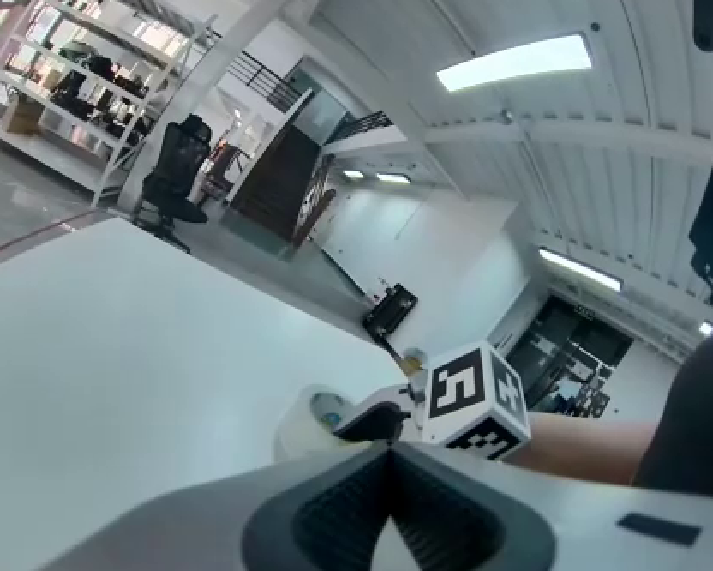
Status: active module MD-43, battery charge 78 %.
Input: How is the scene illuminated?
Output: The scene is brightly lit by white ceiling lights, with additional daylight at the upper left.
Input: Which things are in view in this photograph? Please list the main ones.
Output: White table, shelving, office chair, staircase, ceiling lights, marker cube, gripper, person's arm
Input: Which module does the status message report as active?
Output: MD-43
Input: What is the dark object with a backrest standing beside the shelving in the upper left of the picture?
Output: A black office chair
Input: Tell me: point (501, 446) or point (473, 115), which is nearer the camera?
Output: point (501, 446)
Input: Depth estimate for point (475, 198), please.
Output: about 3.58m
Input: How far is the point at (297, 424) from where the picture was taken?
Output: about 0.24m
